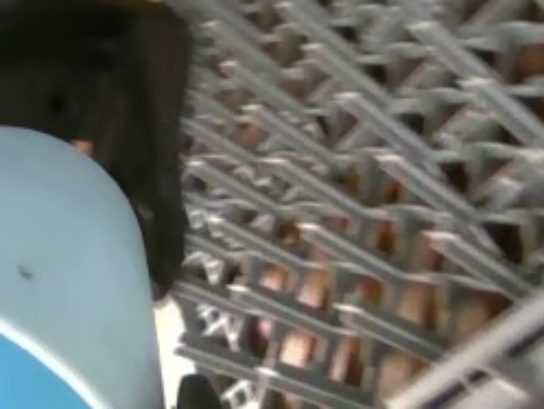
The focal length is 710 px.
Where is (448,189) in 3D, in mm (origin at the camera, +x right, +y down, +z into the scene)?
(97, -10, 420)

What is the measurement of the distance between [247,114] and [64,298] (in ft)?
1.57

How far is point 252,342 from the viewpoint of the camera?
478mm

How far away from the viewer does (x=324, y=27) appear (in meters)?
0.55

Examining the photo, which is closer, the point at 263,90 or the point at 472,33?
the point at 472,33

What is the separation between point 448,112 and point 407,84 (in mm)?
40

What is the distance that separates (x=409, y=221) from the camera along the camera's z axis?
433 millimetres

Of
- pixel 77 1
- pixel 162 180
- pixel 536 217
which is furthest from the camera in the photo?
pixel 536 217

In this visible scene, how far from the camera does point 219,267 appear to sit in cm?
51.8

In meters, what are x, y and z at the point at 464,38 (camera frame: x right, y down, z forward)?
(0.116, -0.103, 0.453)

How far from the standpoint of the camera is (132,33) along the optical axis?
0.612 feet

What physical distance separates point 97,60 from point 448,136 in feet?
0.93

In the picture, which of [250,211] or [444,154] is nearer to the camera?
[444,154]

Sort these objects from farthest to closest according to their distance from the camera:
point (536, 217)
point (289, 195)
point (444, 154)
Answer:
point (289, 195) > point (444, 154) > point (536, 217)

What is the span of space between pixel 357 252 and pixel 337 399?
85mm

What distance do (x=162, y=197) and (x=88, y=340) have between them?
8.7cm

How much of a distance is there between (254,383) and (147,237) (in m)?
0.32

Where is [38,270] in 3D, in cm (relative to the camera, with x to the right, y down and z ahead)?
(-2.6, 0.7, 7.6)

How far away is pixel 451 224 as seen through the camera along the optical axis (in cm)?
40.9

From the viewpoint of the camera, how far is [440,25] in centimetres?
46.6

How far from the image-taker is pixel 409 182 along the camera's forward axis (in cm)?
43.3

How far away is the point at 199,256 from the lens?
1.756ft

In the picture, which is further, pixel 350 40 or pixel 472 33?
pixel 350 40
